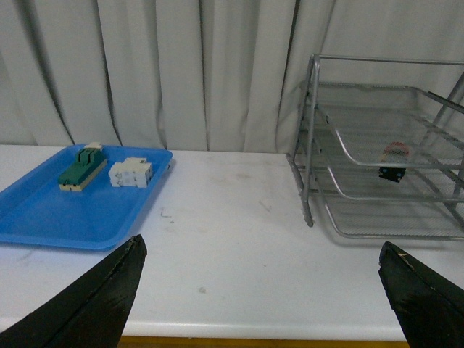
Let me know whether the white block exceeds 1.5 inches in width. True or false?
True.

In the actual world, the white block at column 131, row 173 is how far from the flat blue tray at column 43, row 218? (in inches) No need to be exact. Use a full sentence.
The distance from the white block to the flat blue tray is 7 inches.

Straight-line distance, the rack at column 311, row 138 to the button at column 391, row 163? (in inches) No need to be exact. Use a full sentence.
The Euclidean distance from the rack to the button measures 6 inches.

